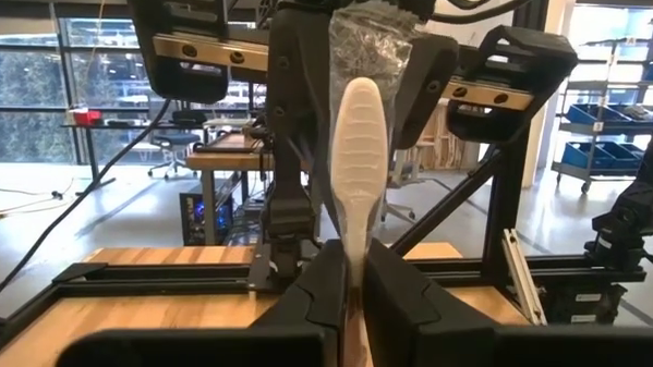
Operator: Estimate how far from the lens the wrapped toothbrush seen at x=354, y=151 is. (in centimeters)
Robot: 9.8
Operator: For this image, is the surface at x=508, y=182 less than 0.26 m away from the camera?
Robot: no
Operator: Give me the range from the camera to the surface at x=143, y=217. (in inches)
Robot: 125.9
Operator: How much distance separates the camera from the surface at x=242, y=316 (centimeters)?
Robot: 51.9
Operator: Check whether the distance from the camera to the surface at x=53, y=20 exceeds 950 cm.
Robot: no
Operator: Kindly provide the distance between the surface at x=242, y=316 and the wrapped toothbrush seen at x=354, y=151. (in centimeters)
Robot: 48.7
